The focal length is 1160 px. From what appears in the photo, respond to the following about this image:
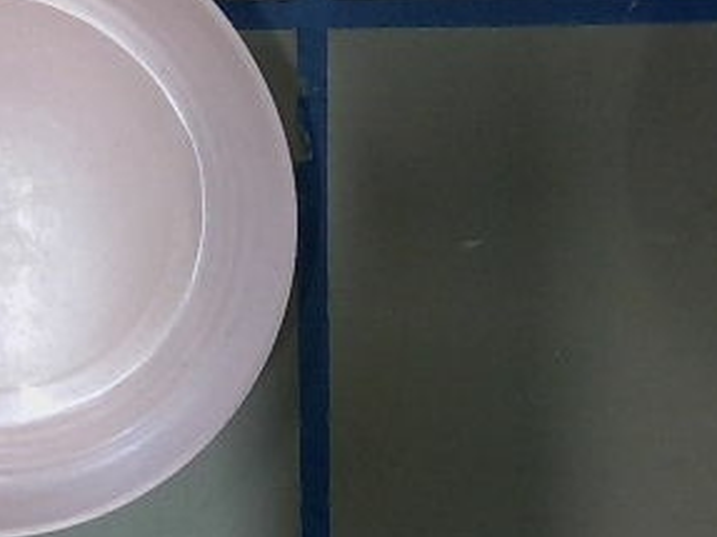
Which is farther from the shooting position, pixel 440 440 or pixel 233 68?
pixel 440 440

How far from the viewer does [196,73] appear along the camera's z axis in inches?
14.14

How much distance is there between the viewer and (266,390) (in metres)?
0.384

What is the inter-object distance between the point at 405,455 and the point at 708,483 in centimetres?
10.1

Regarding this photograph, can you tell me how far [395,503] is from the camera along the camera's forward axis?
1.291 ft

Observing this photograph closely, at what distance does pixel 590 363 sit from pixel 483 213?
0.202 ft

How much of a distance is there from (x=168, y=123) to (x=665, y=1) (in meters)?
0.162

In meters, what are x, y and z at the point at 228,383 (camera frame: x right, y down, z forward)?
(-0.041, 0.037, 0.369)

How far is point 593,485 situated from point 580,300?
6.3cm

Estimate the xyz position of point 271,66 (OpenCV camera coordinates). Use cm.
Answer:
(-2.8, -6.5, 36.6)

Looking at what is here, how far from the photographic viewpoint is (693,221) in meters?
0.383

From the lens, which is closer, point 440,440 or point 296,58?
point 296,58

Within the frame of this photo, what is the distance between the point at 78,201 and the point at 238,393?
0.263 ft

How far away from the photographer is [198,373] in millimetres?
372

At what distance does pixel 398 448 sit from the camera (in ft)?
1.280

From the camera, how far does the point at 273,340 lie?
1.202ft

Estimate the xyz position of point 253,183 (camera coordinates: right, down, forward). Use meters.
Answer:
(-0.033, -0.027, 0.365)

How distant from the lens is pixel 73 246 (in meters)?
0.370

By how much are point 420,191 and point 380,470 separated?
0.311ft

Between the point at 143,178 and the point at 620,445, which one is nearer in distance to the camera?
the point at 143,178

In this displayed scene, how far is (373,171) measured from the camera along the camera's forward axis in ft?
1.226
